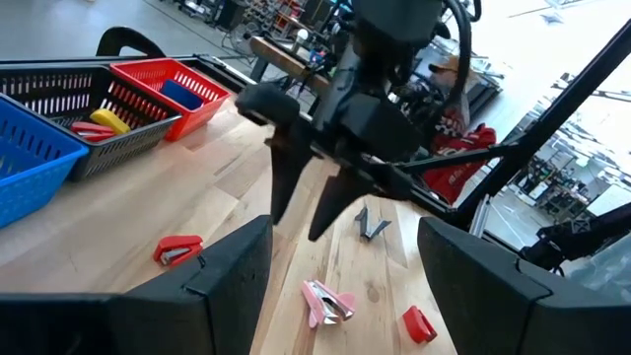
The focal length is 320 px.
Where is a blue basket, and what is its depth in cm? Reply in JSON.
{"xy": [40, 153], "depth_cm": 25.1}
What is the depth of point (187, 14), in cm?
429.6
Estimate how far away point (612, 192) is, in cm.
301.2
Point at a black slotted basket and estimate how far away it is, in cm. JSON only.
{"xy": [64, 93], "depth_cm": 33.5}
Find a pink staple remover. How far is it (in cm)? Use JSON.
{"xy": [329, 305], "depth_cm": 31.7}
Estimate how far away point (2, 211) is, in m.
0.21
